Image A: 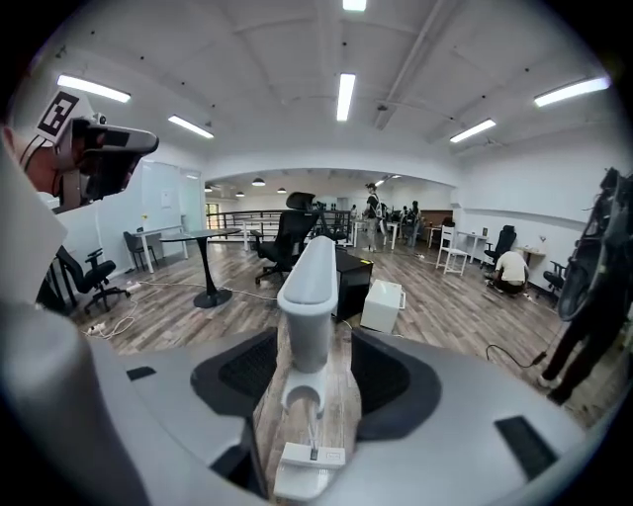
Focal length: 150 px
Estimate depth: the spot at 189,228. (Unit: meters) Approximately 3.74 m.
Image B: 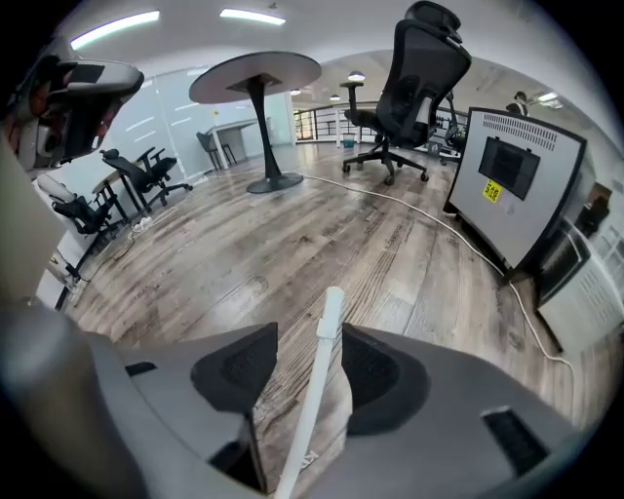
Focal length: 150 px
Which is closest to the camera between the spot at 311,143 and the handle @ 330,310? The handle @ 330,310.
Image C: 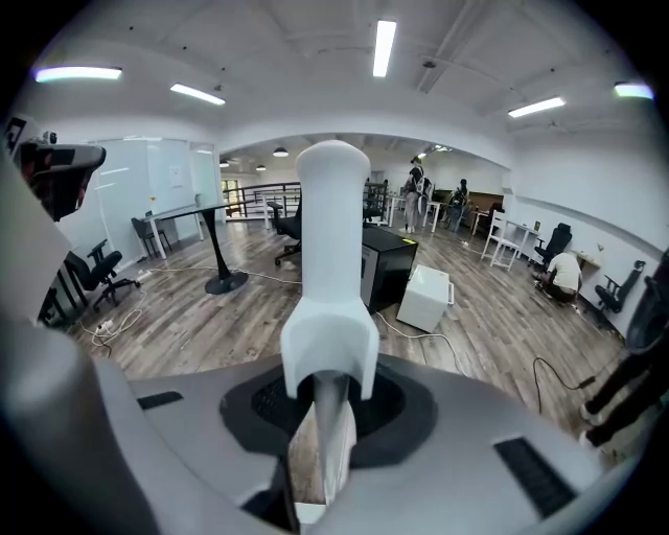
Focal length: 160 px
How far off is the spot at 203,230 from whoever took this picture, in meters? Approximately 3.21 m.
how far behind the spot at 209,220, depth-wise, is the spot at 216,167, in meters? Approximately 2.22 m.
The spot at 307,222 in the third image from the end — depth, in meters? Approximately 1.51 m.
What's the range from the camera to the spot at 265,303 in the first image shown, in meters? Approximately 1.39 m.
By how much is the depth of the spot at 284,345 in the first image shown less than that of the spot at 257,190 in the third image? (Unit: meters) 2.93 m.
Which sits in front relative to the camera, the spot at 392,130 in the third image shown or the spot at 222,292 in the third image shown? The spot at 222,292 in the third image shown.
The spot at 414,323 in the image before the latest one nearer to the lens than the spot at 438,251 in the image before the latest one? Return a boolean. True
